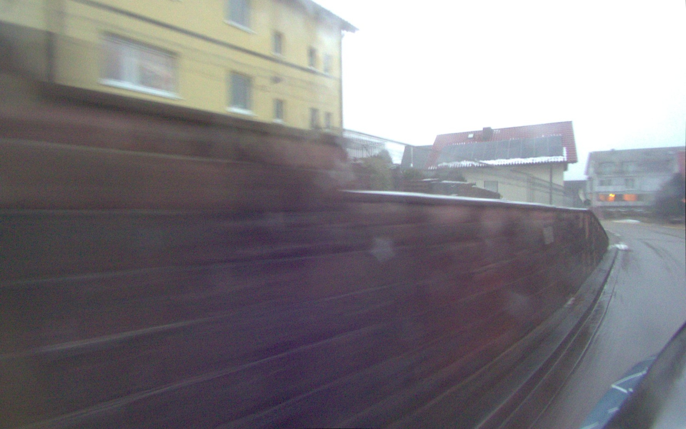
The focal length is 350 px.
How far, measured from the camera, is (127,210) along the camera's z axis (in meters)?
1.45

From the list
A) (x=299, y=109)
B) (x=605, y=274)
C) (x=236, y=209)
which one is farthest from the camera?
(x=605, y=274)

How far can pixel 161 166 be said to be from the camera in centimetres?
155

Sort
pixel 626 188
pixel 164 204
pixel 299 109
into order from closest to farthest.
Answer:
1. pixel 164 204
2. pixel 299 109
3. pixel 626 188

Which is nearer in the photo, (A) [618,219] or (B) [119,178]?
(B) [119,178]

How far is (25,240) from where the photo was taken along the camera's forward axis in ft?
4.10

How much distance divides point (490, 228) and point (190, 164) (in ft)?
9.78

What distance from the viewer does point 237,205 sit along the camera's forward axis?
177cm

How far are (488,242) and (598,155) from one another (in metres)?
91.6

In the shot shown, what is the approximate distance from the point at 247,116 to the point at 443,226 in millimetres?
1831

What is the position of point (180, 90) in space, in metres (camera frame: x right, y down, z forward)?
(-0.72, -0.52, 1.61)

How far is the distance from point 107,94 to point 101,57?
271 millimetres

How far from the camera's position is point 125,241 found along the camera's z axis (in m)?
1.42

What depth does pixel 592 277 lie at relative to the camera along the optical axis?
7756 mm

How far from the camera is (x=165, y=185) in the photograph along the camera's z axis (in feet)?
5.15

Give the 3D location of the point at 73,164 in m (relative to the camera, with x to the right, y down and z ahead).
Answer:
(-1.01, -0.17, 1.35)

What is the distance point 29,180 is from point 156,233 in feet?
1.52

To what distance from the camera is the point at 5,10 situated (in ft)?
4.19

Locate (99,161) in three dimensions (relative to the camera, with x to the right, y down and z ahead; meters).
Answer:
(-0.96, -0.19, 1.42)

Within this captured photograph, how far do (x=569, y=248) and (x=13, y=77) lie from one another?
6818mm

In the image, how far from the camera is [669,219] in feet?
147

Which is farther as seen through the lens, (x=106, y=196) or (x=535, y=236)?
(x=535, y=236)

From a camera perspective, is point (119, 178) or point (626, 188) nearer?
point (119, 178)
